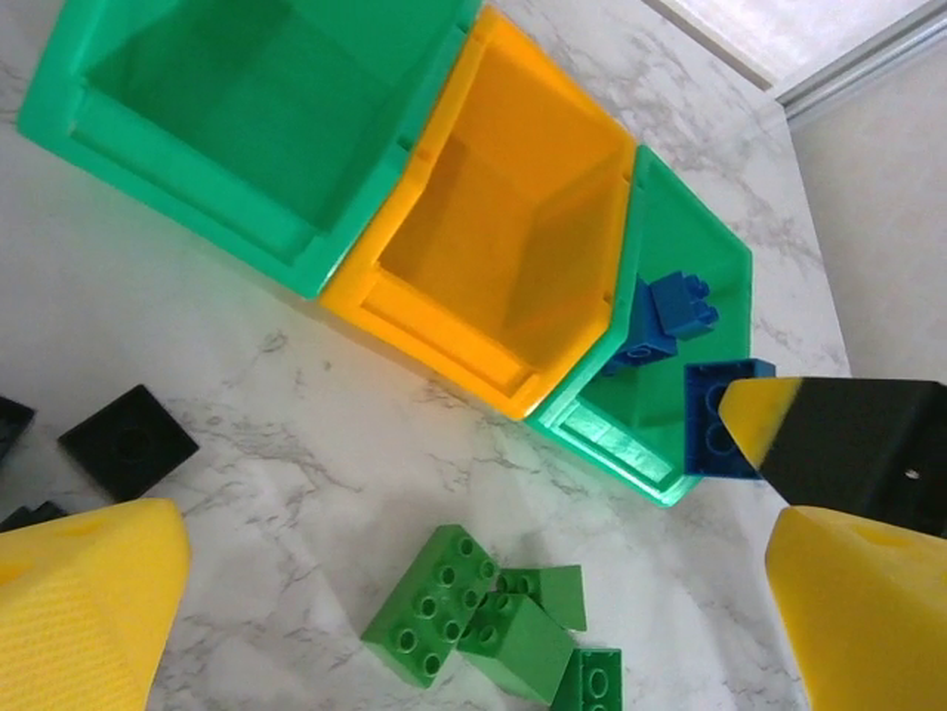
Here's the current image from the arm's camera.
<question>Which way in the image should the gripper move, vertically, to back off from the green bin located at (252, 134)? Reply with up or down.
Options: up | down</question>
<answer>down</answer>
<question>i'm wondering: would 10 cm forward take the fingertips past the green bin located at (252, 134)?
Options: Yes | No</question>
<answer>No</answer>
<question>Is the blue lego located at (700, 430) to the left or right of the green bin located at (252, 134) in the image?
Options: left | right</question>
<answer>right</answer>
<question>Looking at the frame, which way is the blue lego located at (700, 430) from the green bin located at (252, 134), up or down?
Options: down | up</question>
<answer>down</answer>
